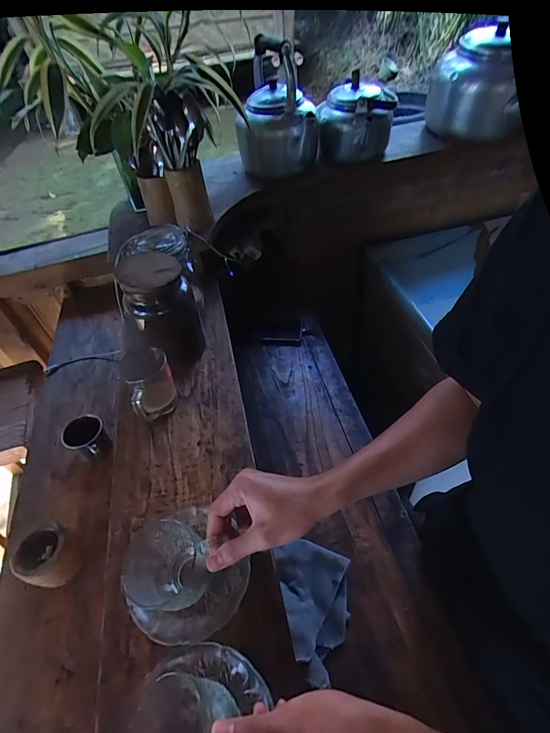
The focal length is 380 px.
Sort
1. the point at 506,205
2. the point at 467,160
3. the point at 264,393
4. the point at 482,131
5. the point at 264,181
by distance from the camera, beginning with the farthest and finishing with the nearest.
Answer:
1. the point at 506,205
2. the point at 467,160
3. the point at 482,131
4. the point at 264,181
5. the point at 264,393

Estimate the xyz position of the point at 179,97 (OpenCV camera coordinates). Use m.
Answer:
(-0.168, -0.475, 0.668)

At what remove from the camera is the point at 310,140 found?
817mm

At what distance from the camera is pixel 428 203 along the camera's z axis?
1.149 m

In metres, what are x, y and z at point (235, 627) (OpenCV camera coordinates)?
(-0.042, 0.277, 0.401)

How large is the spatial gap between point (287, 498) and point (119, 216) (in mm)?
753

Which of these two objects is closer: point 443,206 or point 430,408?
point 430,408

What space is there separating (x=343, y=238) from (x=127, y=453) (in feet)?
2.709

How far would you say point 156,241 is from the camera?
660 millimetres

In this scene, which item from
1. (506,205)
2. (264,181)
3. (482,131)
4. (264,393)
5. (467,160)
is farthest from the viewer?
(506,205)

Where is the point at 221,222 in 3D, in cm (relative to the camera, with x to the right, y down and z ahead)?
(-11.4, -30.7, 80.7)

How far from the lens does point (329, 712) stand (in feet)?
0.911

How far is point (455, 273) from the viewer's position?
104.4 centimetres

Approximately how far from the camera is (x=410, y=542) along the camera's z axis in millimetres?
575

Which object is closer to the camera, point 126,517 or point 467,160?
point 126,517

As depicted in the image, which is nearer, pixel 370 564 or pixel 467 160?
pixel 370 564

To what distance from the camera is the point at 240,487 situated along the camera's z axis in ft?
1.277

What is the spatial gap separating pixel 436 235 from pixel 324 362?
2.062ft

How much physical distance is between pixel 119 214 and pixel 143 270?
393 millimetres

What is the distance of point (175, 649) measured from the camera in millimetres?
372

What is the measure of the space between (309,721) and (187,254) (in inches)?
24.68

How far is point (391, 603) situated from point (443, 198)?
110.3 centimetres

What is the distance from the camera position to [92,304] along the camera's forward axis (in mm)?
1120
